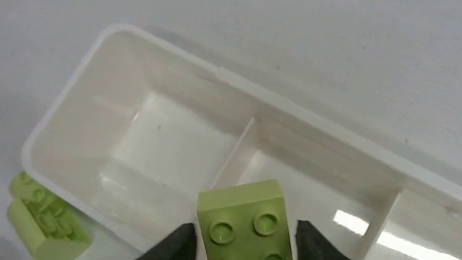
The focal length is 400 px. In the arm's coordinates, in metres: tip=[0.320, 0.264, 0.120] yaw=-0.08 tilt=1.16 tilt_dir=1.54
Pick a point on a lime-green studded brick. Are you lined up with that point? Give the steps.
Lime-green studded brick: pixel (243, 217)
Where the gripper would land if it went straight down: (246, 230)
Gap right in the image ≈ 0.001 m
Gap up in the image ≈ 0.002 m
Image right, in the arm's axes = (cos(yaw), sin(yaw)) = (cos(-0.08), sin(-0.08)) = (0.997, -0.080)
Image up, in the arm's axes = (-sin(yaw), cos(yaw)) = (0.080, 0.997)
Move = gap right × image right + gap up × image up = 0.001 × (0.997, -0.080) + 0.002 × (0.080, 0.997) = (0.001, 0.002) m
Goal = tip + move = (0.320, 0.264) + (0.001, 0.002) = (0.321, 0.266) m
Length of the move = √(0.001² + 0.002²) = 0.002 m
Lined up (within 0.02 m)? 0.002 < 0.02, so yes
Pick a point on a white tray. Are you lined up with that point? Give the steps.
White tray: pixel (152, 125)
Where the gripper would land if it went straight down: (246, 230)
Gap right in the image ≈ -0.079 m
Gap up in the image ≈ 0.087 m
Image right, in the arm's axes = (cos(yaw), sin(yaw)) = (cos(-0.08), sin(-0.08)) = (0.997, -0.080)
Image up, in the arm's axes = (-sin(yaw), cos(yaw)) = (0.080, 0.997)
Move = gap right × image right + gap up × image up = -0.079 × (0.997, -0.080) + 0.087 × (0.080, 0.997) = (-0.072, 0.093) m
Goal = tip + move = (0.320, 0.264) + (-0.072, 0.093) = (0.248, 0.357) m
Length of the move = √((-0.072)² + 0.093²) = 0.118 m
Lined up (within 0.02 m)? 0.118 ≥ 0.02, so no
